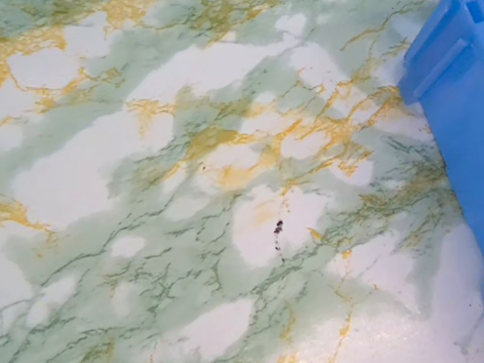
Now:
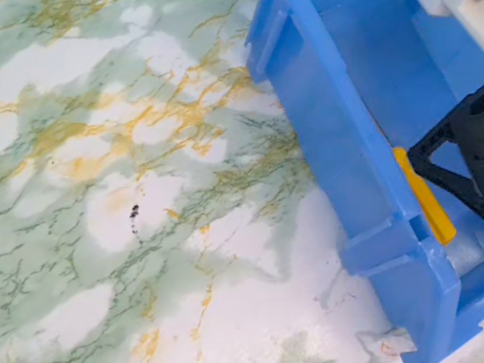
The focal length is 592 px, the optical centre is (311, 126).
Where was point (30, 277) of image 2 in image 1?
[176, 283]
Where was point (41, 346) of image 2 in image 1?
[183, 354]
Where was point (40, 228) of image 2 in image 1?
[189, 234]
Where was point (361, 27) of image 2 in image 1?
out of view
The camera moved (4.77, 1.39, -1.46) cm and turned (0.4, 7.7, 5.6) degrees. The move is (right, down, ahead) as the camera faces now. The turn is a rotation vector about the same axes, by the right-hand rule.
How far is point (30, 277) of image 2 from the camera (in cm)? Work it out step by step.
Same point in image 1: (176, 283)
Lens distortion: small, but non-square pixels can throw off triangulation
Depth ≈ 33.3 cm
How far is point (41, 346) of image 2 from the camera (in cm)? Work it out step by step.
Same point in image 1: (183, 354)
Lens distortion: small, but non-square pixels can throw off triangulation
Depth ≈ 32.4 cm
